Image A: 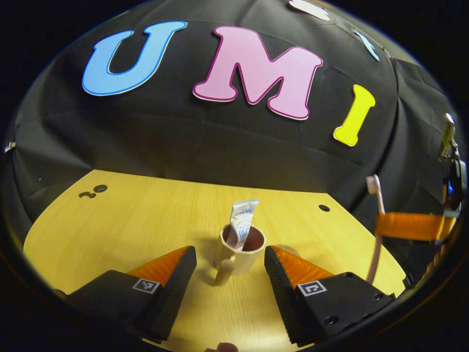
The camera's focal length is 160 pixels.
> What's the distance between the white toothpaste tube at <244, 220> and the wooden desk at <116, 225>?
around 0.302 metres
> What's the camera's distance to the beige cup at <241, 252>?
around 0.200 metres
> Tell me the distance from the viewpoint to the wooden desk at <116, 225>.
around 0.274 metres
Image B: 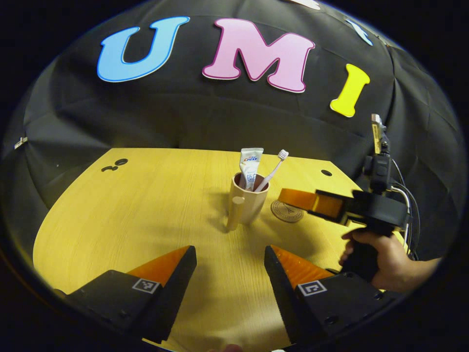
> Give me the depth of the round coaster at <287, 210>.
around 0.377 metres
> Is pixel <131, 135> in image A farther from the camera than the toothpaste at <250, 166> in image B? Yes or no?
yes
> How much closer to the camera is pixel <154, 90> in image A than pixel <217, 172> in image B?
0.169 metres
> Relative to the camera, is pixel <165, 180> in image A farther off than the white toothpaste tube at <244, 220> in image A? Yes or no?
yes
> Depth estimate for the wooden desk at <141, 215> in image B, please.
around 0.296 metres
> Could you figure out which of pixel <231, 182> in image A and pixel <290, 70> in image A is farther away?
pixel <231, 182> in image A
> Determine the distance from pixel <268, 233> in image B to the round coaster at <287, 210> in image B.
around 0.099 metres
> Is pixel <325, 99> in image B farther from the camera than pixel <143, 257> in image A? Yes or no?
yes
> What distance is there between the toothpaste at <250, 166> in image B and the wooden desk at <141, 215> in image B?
around 0.267 metres
